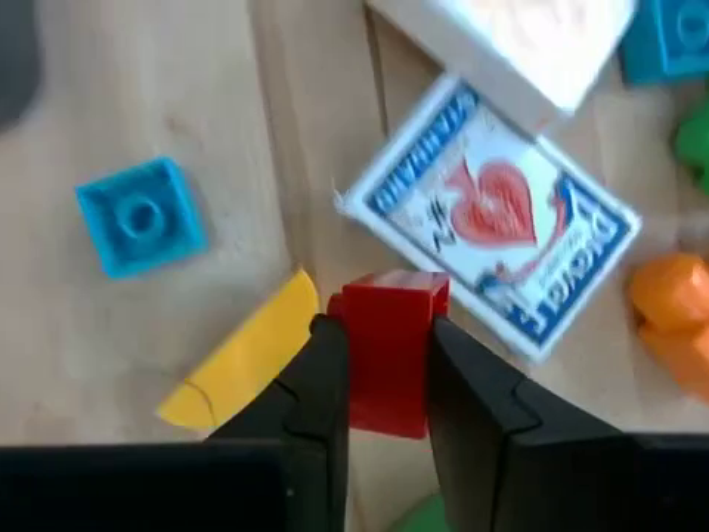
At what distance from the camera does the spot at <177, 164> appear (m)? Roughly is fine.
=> That's 0.19 metres.
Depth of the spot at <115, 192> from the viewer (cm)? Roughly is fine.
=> Around 17 centimetres.
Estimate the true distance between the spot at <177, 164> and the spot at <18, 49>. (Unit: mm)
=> 69 millimetres
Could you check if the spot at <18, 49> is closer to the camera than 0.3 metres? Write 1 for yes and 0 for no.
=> 1
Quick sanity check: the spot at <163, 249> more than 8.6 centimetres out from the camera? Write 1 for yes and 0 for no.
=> 1
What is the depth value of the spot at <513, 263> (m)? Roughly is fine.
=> 0.19 metres.
